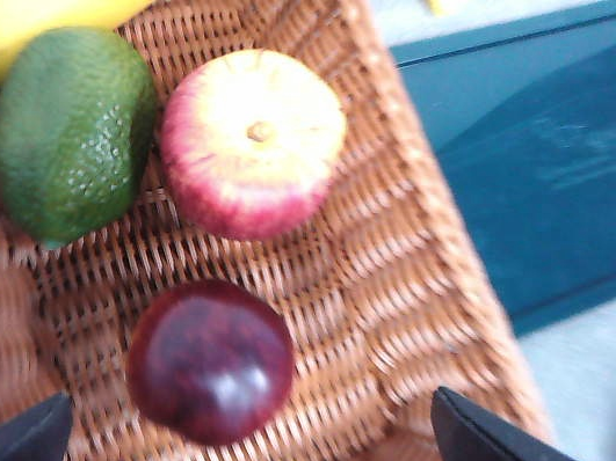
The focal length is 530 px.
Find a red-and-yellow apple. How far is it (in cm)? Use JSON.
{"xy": [251, 139], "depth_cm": 18.4}
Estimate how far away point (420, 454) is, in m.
0.215
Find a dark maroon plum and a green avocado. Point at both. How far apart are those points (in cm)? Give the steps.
Dark maroon plum: at (211, 360), depth ≈ 17.0 cm
Green avocado: at (72, 130), depth ≈ 18.6 cm
Gap across the image ≈ 9.3 cm
Depth gap = 18.6 − 17.0 = 1.6 cm
Straight-line distance = √(gap across the image² + depth gap²) = √(9.3² + 1.6²) = 9.4 cm
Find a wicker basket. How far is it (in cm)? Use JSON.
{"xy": [396, 291], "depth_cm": 22.3}
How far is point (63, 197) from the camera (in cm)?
19.1
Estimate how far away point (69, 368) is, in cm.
21.9
